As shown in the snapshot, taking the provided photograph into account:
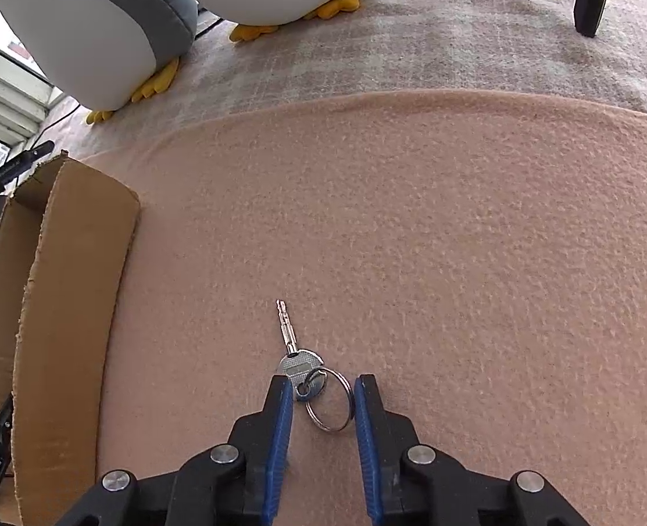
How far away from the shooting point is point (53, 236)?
15.1 cm

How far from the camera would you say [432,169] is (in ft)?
0.454

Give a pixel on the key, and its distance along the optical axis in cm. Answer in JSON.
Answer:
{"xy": [299, 367], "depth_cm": 13.6}

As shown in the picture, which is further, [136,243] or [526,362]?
[136,243]

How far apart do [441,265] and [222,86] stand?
19.7cm

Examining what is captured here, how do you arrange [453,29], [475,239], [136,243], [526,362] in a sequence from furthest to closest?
[136,243]
[453,29]
[475,239]
[526,362]

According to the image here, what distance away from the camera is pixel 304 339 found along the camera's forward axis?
14.0cm

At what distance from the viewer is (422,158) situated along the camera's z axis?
142 millimetres

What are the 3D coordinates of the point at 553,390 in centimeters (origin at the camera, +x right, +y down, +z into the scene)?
(7.7, 4.1, 9.6)

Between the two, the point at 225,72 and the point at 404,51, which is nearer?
the point at 404,51

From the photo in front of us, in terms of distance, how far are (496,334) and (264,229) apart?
109mm

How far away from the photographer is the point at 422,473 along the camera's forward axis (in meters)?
0.066

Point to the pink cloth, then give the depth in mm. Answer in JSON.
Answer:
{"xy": [495, 268], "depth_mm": 117}

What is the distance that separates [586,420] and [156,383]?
19.5cm

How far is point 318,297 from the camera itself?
5.62 inches

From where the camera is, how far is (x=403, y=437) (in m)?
0.082

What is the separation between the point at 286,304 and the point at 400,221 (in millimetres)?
58

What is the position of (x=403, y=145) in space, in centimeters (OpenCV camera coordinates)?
(3.5, -5.2, 14.8)

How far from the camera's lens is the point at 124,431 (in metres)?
0.169
